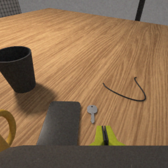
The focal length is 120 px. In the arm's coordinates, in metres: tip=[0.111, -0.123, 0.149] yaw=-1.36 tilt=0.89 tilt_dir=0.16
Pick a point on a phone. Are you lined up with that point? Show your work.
Phone: at (60, 124)
Where the gripper would land, going straight down: (96, 167)
Gap right in the image: about -0.070 m
Gap up in the image: about 0.076 m
Image right, in the arm's axes = (cos(yaw), sin(yaw)) = (cos(-1.36), sin(-1.36)) = (0.209, -0.978)
Image up, in the arm's axes = (-sin(yaw), cos(yaw)) = (0.978, 0.209)
Move = gap right * image right + gap up * image up = -0.070 * (0.209, -0.978) + 0.076 * (0.978, 0.209) = (0.060, 0.084) m
New position = tip + move = (0.111, -0.123) + (0.060, 0.084) = (0.171, -0.039) m
Distance to move = sqrt(0.060^2 + 0.084^2) = 0.103 m
Lined up (within 0.02 m)? 0.103 >= 0.02, so no
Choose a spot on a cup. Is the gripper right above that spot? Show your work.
Cup: at (17, 68)
Where the gripper would land, going straight down: (96, 167)
Gap right in the image: about -0.173 m
Gap up in the image: about 0.160 m
Image right, in the arm's axes = (cos(yaw), sin(yaw)) = (cos(-1.36), sin(-1.36)) = (0.209, -0.978)
Image up, in the arm's axes = (-sin(yaw), cos(yaw)) = (0.978, 0.209)
Move = gap right * image right + gap up * image up = -0.173 * (0.209, -0.978) + 0.160 * (0.978, 0.209) = (0.120, 0.203) m
New position = tip + move = (0.111, -0.123) + (0.120, 0.203) = (0.231, 0.080) m
Distance to move = sqrt(0.120^2 + 0.203^2) = 0.236 m
Lined up (within 0.02 m)? 0.236 >= 0.02, so no
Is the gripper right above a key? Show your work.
Key: at (92, 112)
Where the gripper would land, going straight down: (96, 167)
Gap right in the image: about -0.007 m
Gap up in the image: about 0.111 m
Image right, in the arm's axes = (cos(yaw), sin(yaw)) = (cos(-1.36), sin(-1.36)) = (0.209, -0.978)
Image up, in the arm's axes = (-sin(yaw), cos(yaw)) = (0.978, 0.209)
Move = gap right * image right + gap up * image up = -0.007 * (0.209, -0.978) + 0.111 * (0.978, 0.209) = (0.107, 0.030) m
New position = tip + move = (0.111, -0.123) + (0.107, 0.030) = (0.218, -0.093) m
Distance to move = sqrt(0.107^2 + 0.030^2) = 0.111 m
Lined up (within 0.02 m)? 0.111 >= 0.02, so no
